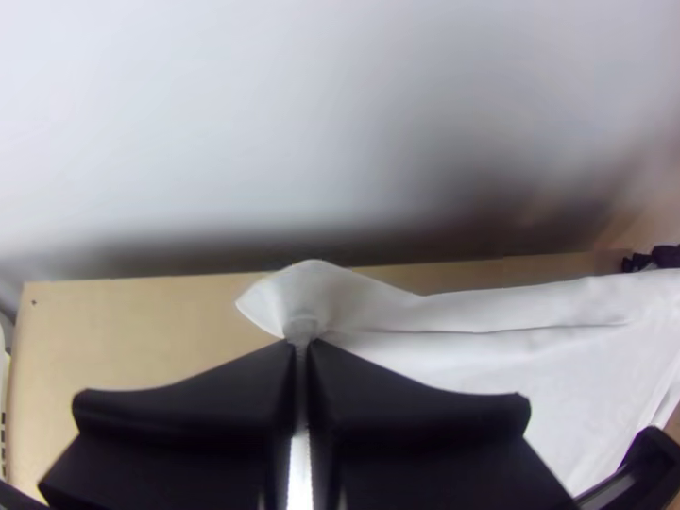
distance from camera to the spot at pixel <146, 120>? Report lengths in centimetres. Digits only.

26.9

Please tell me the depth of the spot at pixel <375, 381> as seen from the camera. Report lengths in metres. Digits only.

0.063

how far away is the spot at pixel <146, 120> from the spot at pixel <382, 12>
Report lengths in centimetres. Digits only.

25.4

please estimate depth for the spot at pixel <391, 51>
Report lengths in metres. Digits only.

0.272

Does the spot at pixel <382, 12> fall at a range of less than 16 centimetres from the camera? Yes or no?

No

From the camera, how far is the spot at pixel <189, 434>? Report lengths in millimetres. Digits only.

34

